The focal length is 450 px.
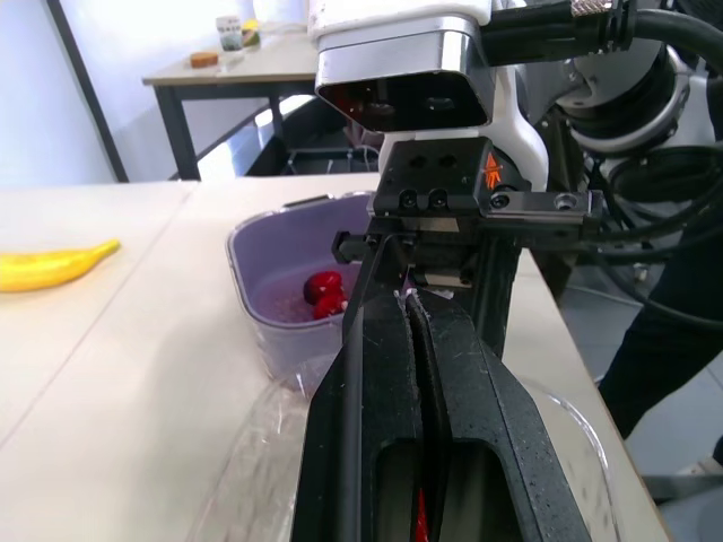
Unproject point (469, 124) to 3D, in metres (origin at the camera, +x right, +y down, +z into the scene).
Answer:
(0.031, -0.042, 0.128)

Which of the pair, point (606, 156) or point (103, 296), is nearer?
point (606, 156)

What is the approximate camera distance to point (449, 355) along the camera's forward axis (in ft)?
0.22

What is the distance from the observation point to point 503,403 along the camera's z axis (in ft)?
0.20

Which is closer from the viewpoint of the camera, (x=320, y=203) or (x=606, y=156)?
(x=606, y=156)

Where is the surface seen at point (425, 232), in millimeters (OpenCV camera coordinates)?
(20, -13, 144)

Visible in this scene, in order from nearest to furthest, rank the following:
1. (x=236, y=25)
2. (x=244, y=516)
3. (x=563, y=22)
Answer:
(x=563, y=22) < (x=244, y=516) < (x=236, y=25)

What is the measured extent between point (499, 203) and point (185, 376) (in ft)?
0.90

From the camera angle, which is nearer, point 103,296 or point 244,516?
point 244,516

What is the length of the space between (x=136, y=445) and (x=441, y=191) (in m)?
0.26

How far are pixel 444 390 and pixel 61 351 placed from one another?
392mm

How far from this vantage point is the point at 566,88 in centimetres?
21.0

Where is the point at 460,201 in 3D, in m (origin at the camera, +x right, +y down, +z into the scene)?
(0.028, -0.020, 0.128)

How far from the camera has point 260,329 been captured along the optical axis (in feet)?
0.85

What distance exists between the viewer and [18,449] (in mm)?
283

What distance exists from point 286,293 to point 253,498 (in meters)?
0.17

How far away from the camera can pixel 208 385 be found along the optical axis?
0.32 meters

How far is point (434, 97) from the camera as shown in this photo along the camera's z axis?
11.2 centimetres

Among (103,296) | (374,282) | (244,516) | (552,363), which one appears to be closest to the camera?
(374,282)

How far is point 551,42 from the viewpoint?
0.342 feet

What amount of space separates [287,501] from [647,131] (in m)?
0.28

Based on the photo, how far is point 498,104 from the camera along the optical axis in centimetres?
13.7

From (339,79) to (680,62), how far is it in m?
0.22
